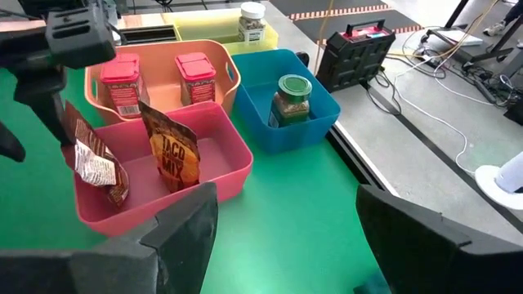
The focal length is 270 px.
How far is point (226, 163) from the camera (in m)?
0.384
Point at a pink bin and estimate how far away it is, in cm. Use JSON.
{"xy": [225, 163], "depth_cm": 38.5}
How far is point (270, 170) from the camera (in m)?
0.392
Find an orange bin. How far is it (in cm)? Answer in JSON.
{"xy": [158, 53], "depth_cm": 43.9}
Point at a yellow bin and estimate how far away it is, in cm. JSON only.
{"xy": [207, 24], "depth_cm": 58.0}
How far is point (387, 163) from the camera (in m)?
1.578
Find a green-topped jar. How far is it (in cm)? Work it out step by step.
Pixel: (289, 107)
Edge pixels: (287, 125), (297, 75)
Span in the image = sqrt((297 - 287)^2 + (125 - 75)^2) = 51 px
Real span: about 7.0 cm
Depth = focal length * real span / span in the image = 270 * 7.0 / 51 = 37.1 cm
